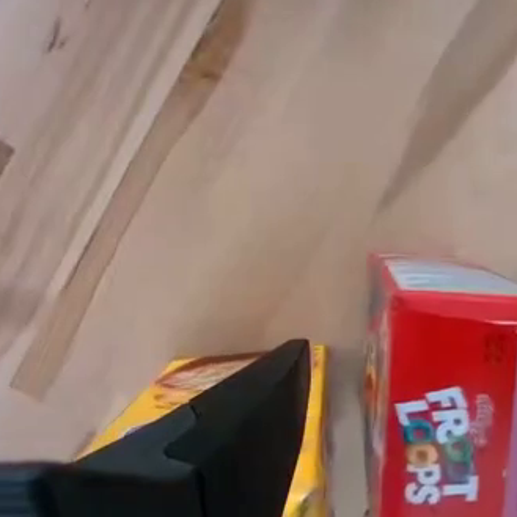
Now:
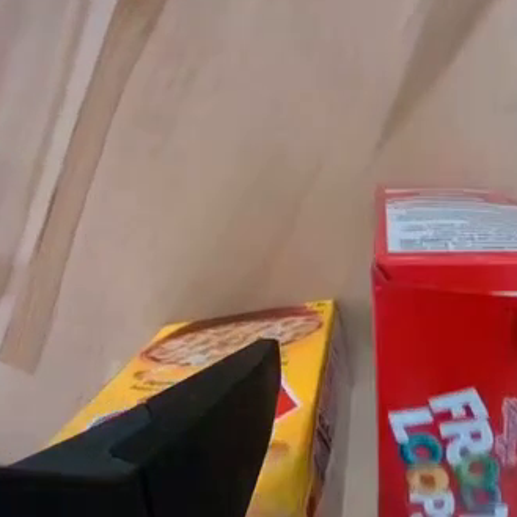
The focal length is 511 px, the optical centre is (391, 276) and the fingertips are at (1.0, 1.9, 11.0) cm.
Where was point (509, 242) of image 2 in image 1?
[482, 289]
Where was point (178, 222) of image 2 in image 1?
[197, 270]
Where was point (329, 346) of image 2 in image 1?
[325, 380]
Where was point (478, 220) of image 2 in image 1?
[458, 276]
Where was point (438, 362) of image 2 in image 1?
[433, 366]
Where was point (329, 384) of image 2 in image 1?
[326, 408]
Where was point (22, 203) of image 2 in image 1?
[61, 245]
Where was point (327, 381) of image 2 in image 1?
[325, 405]
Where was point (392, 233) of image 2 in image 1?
[399, 279]
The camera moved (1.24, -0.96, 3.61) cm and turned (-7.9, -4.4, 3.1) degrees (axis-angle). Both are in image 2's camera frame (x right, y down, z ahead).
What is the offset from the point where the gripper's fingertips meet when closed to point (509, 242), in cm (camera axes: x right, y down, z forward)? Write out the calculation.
In image 1: (482, 289)
Lens distortion: small
With the camera's turn undone = (482, 289) rotated by (7.9, 4.4, -3.1) degrees = (523, 212)
Parallax in y = 212 - 242 = -30 px
Pixels from centre = 212 - 276 = -64 px
Depth = (focal length * move down - pixels from centre * move ahead) / parallax = (511 * (-0.96) - (-64) * 3.61) / (-30) = (-490.56 - (-231.04)) / (-30) = -259.52 / (-30) = 8.7 cm
Right of the camera = (x - centre x) * depth / focal length = (509 - 391) * 8.7 / 511 = 2.0 cm
Down from the camera = (y - centre y) * depth / focal length = (242 - 276) * 8.7 / 511 = -0.6 cm
Offset = (right, down, depth) - fingertips = (2.0, -0.6, 8.7) - (1.0, 1.9, 11.0) = (1.0, -2.5, -2.3) cm
Between the fingers? no
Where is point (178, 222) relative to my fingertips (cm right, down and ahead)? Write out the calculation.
In image 1: (197, 270)
Lens distortion: small
With the camera's turn undone = (197, 270) rotated by (7.9, 4.4, -3.1) degrees = (237, 209)
Parallax in x = 237 - 178 = 59 px
Pixels from centre = 237 - 391 = -154 px
Depth = (focal length * move right - pixels from centre * move ahead) / parallax = (511 * 1.24 - (-154) * 3.61) / 59 = (633.64 - (-555.94)) / 59 = 1189.58 / 59 = 20.2 cm
Right of the camera = (x - centre x) * depth / focal length = (178 - 391) * 20.2 / 511 = -8.4 cm
Down from the camera = (y - centre y) * depth / focal length = (222 - 276) * 20.2 / 511 = -2.1 cm
Offset = (right, down, depth) - fingertips = (-8.4, -2.1, 20.2) - (1.0, 1.9, 11.0) = (-9.4, -4.0, 9.2) cm
Between the fingers? no
